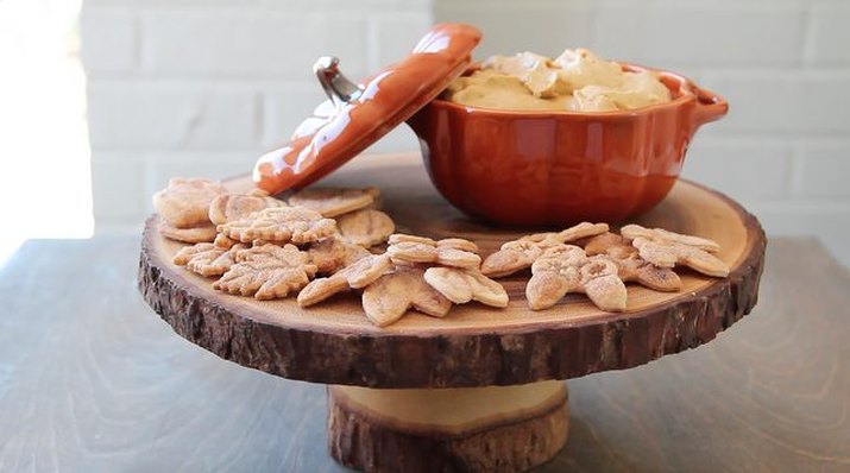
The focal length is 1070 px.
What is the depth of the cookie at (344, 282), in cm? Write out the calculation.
Edge pixels: (297, 303), (392, 260)
Actual span ≈ 6.2 cm
Apparent span = √((392 - 297)² + (303 - 260)²) = 104 px
Distance from the camera = focal length × actual span / apparent span = 1070 × 6.2 / 104 = 63.8 cm
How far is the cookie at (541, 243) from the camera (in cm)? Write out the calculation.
Edge pixels: (481, 271), (606, 223)
Actual span ≈ 8.7 cm
Apparent span = √((606 - 481)² + (271 - 223)²) = 134 px
Distance from the camera = focal length × actual span / apparent span = 1070 × 8.7 / 134 = 69.5 cm
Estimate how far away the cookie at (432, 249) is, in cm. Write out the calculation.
Edge pixels: (386, 249), (481, 259)
Actual span ≈ 5.8 cm
Apparent span = √((481 - 386)² + (259 - 249)²) = 96 px
Distance from the camera = focal length × actual span / apparent span = 1070 × 5.8 / 96 = 64.6 cm
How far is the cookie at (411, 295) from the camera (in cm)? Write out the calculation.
Edge pixels: (365, 314), (449, 300)
Actual span ≈ 5.0 cm
Apparent span = √((449 - 365)² + (314 - 300)²) = 85 px
Distance from the camera = focal length × actual span / apparent span = 1070 × 5.0 / 85 = 62.9 cm
